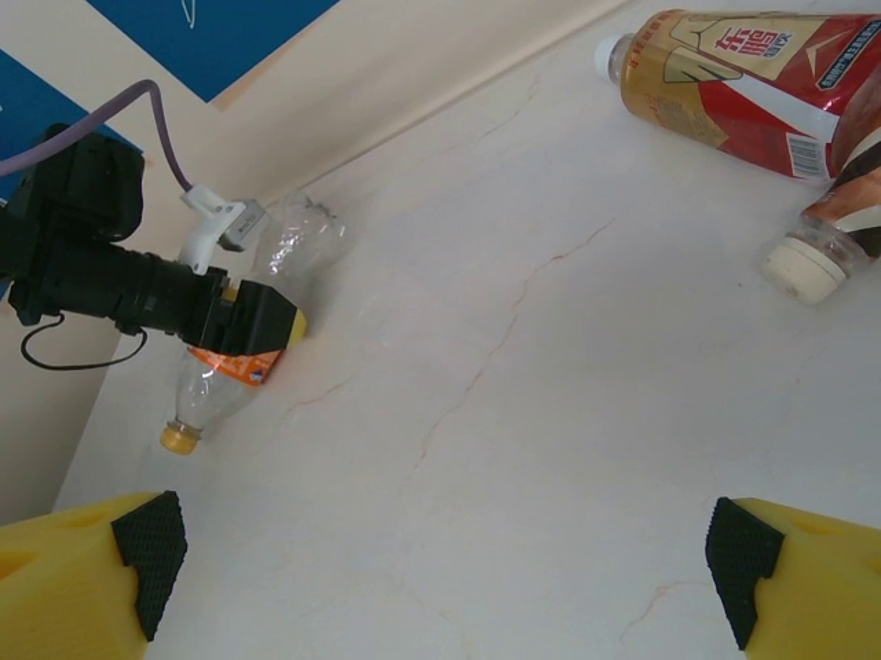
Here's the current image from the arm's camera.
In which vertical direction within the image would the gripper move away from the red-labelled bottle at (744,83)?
down
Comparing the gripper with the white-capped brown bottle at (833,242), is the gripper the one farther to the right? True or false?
false
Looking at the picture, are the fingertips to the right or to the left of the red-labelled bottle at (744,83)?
left
